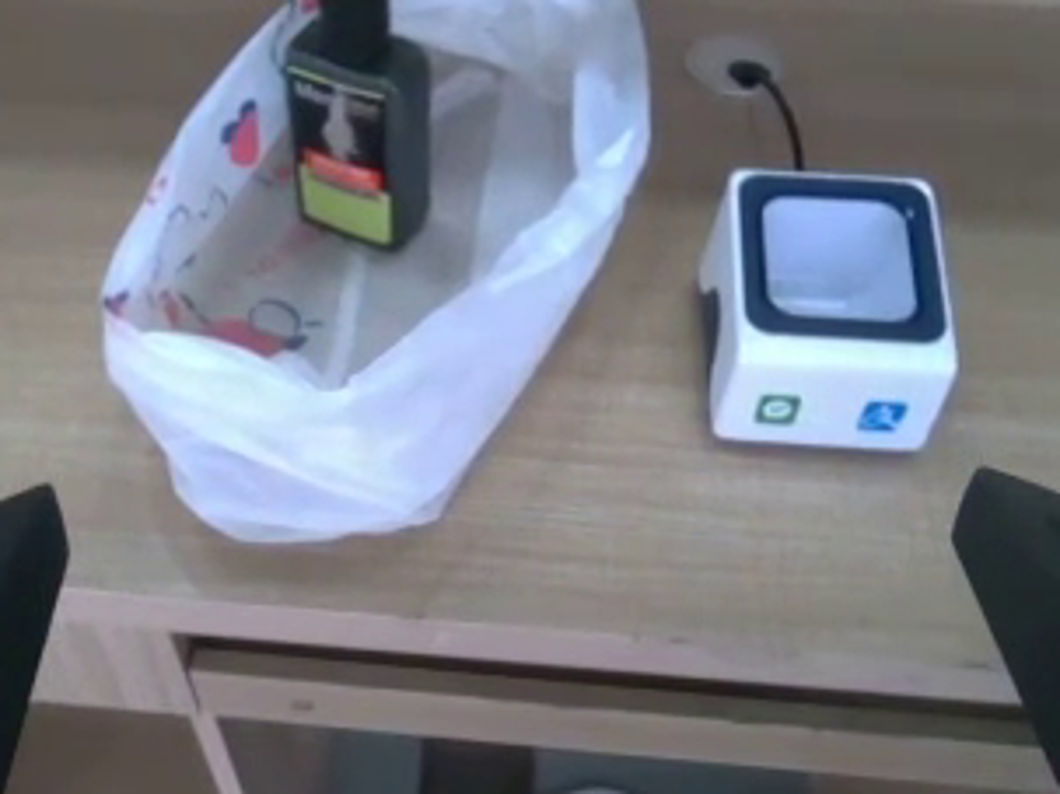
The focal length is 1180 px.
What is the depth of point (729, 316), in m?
0.511
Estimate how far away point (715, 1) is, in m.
0.731
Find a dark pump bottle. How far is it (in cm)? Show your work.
Position in the image: (355, 71)
Edges: (288, 103), (428, 103)
Apparent size = 428 - 288 = 140 px
Physical size ≈ 6.6 cm
Depth = focal length · physical size / apparent size = 1180 · 6.6 / 140 = 55.6 cm
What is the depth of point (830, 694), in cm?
53.0
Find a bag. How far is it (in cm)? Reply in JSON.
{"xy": [372, 400], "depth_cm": 42.8}
